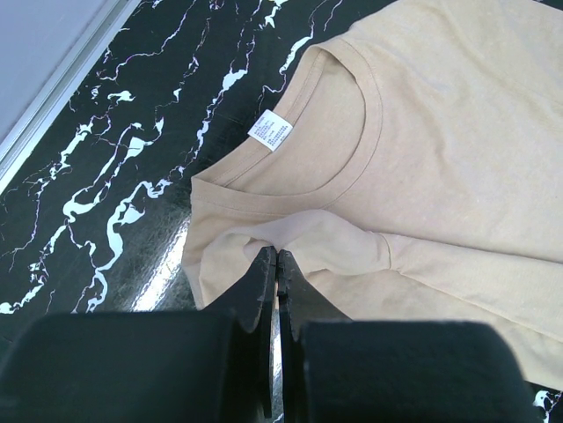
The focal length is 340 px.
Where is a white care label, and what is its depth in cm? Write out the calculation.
Pixel: (270, 129)
Edge pixels: (257, 120), (283, 140)
Span in the image = √((283 - 257)² + (140 - 120)²) = 33 px
Physical span ≈ 3.0 cm
Distance from the camera = focal length · physical span / span in the image = 340 · 3.0 / 33 = 30.9 cm
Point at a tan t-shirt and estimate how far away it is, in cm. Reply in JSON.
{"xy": [425, 114], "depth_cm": 33.9}
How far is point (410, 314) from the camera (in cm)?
32.2
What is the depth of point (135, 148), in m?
0.309
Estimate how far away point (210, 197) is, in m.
0.309
